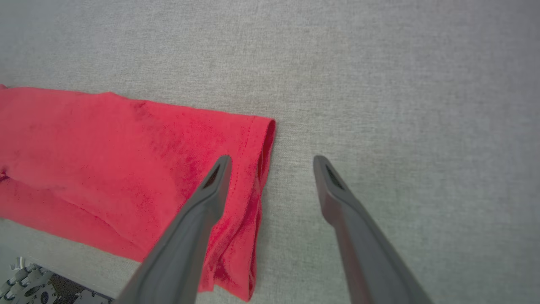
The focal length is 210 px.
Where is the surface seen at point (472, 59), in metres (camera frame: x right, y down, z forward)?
(0.143, -0.063, 0.138)

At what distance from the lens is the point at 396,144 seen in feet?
0.447

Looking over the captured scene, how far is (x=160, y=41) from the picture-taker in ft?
0.640

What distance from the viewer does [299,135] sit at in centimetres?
15.0

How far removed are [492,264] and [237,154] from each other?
0.170 m

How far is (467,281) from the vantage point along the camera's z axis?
114 millimetres

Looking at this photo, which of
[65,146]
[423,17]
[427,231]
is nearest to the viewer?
[427,231]

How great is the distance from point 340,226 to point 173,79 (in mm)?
176

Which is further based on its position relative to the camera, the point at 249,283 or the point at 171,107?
the point at 171,107

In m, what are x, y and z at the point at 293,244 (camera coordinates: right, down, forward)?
(0.017, 0.064, 0.139)

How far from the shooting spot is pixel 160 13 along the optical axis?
0.206 meters

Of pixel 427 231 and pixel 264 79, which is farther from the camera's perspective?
pixel 264 79

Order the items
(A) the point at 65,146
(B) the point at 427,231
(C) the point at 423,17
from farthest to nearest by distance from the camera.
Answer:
(A) the point at 65,146 > (C) the point at 423,17 > (B) the point at 427,231

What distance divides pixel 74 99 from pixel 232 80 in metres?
0.152

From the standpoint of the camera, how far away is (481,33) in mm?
142

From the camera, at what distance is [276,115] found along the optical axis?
0.511 ft

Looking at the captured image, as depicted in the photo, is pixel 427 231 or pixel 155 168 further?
pixel 155 168

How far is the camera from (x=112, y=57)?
0.205 meters

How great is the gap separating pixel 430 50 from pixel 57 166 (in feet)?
1.044

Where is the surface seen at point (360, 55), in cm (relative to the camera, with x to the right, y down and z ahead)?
(6.8, -7.0, 15.3)

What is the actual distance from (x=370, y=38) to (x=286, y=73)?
0.225ft

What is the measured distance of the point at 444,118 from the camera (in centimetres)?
13.4
